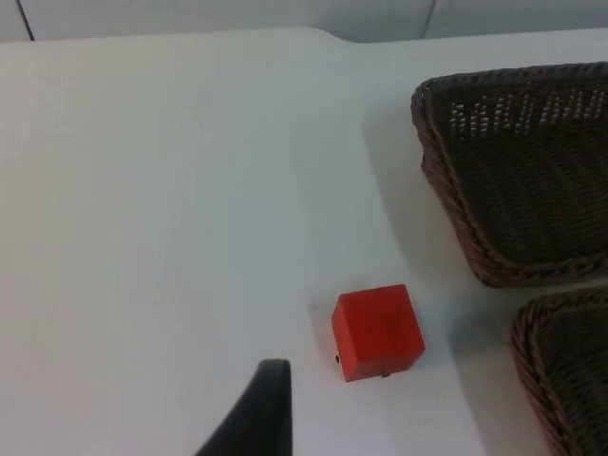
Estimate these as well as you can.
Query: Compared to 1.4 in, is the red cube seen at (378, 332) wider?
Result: yes
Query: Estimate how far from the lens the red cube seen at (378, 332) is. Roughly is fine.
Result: approx. 15 in
